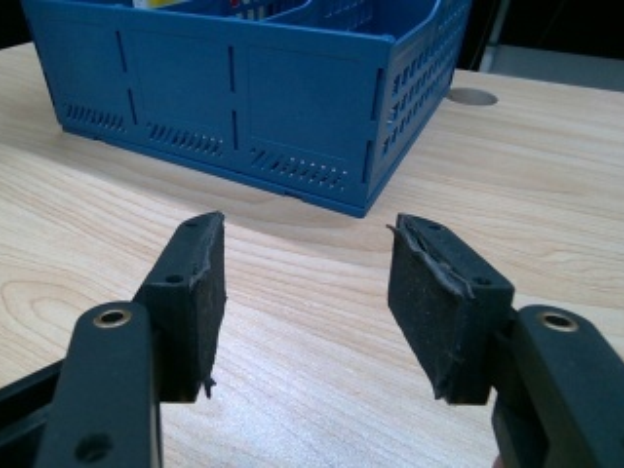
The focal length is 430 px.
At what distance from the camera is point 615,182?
0.293m

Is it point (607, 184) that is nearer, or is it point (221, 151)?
point (221, 151)

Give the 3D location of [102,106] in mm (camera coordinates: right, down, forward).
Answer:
(-148, -90, 285)

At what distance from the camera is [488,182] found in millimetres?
284

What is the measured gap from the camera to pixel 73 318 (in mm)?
173

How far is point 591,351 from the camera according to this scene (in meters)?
0.064

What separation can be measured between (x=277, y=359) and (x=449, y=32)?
0.286m

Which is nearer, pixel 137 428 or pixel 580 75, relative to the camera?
pixel 137 428

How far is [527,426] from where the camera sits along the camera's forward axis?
69mm

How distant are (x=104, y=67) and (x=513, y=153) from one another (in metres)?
0.292

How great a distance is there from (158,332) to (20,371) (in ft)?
0.395

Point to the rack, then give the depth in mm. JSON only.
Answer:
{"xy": [233, 98], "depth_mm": 237}

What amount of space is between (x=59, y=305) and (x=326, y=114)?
157 mm

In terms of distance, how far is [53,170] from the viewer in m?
0.269

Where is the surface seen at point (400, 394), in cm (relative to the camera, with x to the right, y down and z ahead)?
(3.2, 5.8, 15.6)

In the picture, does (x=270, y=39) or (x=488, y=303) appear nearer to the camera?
(x=488, y=303)

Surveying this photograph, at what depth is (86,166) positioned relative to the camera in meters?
0.276

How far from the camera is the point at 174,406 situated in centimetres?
14.6
